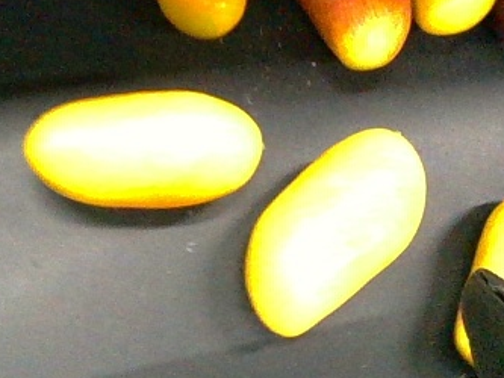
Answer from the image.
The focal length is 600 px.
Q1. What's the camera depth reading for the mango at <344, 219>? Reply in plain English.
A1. The range from the camera to the mango at <344, 219> is 28.9 cm.

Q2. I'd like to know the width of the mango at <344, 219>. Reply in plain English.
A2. The mango at <344, 219> is approximately 6.2 cm in width.

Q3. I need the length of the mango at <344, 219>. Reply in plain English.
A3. In the real world, the longest dimension of the mango at <344, 219> is about 11.2 cm.

